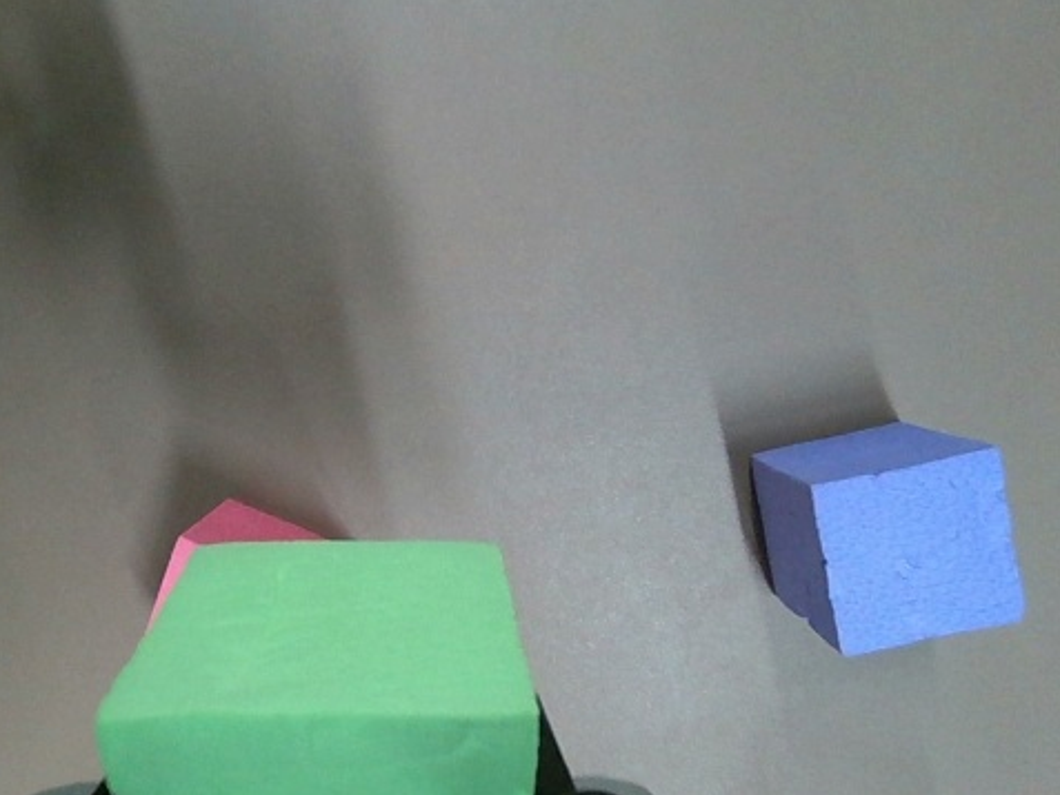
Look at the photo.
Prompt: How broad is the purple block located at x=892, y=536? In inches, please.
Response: Around 3.2 inches

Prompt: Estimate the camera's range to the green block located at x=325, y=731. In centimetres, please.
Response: Around 11.2 centimetres

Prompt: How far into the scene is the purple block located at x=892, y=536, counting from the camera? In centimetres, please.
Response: Around 27.0 centimetres

